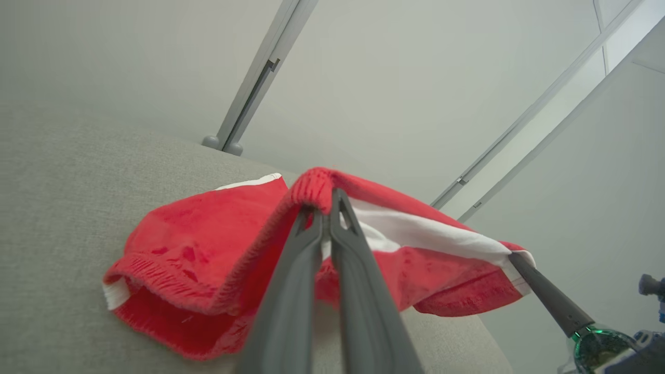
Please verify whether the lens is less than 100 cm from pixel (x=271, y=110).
yes
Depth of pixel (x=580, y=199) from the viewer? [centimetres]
108.9
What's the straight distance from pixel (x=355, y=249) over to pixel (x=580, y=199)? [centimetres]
150.3
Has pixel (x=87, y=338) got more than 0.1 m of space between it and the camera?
yes
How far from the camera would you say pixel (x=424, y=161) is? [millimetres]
1093
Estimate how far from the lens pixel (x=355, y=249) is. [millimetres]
74
